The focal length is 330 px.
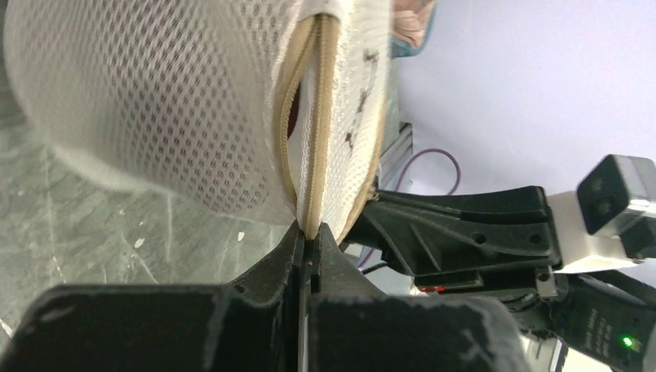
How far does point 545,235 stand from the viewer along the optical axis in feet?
0.683

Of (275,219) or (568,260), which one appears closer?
(275,219)

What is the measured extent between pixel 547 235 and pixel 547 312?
8.4 cm

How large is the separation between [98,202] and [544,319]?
33.5 centimetres

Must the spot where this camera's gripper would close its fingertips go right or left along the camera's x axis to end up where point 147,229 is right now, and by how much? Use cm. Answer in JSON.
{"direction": "left", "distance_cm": 13.3}

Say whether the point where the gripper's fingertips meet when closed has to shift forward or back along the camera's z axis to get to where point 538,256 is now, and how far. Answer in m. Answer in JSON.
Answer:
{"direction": "forward", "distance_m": 0.059}

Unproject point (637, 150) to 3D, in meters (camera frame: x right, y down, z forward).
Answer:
(0.480, -0.058, 0.512)

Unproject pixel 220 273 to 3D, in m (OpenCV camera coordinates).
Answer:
(-0.105, 0.084, 0.330)

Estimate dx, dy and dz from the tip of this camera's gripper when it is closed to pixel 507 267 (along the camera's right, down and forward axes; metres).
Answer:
(0.128, 0.036, 0.075)

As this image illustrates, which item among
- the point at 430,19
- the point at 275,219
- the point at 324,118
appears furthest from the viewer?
the point at 430,19

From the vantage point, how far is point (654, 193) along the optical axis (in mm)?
187

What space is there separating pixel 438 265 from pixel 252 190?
161mm

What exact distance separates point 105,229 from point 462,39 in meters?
0.583

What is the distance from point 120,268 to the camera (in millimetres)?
244

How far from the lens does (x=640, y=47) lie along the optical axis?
17.78 inches

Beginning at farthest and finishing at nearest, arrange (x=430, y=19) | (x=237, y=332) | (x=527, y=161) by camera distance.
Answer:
(x=527, y=161) > (x=430, y=19) > (x=237, y=332)

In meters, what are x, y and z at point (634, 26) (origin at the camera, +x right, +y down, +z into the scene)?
(0.413, -0.216, 0.445)

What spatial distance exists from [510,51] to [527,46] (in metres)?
0.025

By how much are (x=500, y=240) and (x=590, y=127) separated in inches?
18.10

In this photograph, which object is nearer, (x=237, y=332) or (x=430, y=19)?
(x=237, y=332)

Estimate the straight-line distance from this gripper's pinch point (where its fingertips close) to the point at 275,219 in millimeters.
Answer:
18

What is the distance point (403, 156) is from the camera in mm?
709

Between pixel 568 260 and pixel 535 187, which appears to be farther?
pixel 535 187

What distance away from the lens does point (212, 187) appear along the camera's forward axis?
14.7cm

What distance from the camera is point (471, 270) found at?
234 mm

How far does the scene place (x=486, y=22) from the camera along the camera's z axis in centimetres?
53.2

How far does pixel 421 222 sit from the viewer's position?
0.228 metres
